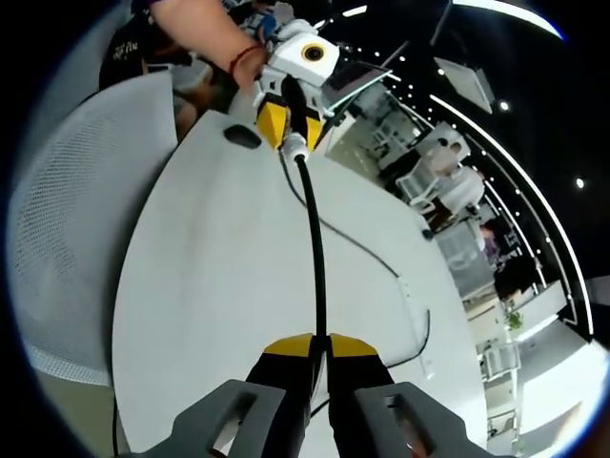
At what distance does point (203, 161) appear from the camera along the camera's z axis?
33.3cm

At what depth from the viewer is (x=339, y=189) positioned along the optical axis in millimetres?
590

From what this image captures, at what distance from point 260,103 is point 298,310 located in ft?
0.87

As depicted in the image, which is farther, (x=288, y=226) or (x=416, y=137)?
(x=416, y=137)

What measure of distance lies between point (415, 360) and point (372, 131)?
16.359ft

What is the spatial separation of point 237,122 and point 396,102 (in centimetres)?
506.6

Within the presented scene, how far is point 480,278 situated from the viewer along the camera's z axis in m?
0.82

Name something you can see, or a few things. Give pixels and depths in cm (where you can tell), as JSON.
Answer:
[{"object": "gland", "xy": [294, 147], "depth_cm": 12.0}, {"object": "cable", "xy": [317, 258]}]

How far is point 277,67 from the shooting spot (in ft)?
0.48

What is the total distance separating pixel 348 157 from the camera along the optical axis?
3184 millimetres

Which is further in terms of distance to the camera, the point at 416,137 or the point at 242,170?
the point at 416,137

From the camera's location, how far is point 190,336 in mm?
177

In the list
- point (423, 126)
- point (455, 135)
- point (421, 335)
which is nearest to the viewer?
point (421, 335)

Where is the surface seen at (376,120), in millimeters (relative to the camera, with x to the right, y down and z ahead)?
(1563, -2897, 4217)

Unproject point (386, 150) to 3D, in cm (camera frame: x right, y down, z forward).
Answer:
(162.7, -196.0, 401.2)

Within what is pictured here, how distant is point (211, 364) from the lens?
171 millimetres

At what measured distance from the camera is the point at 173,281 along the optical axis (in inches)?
7.86

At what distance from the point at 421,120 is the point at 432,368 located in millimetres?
5212
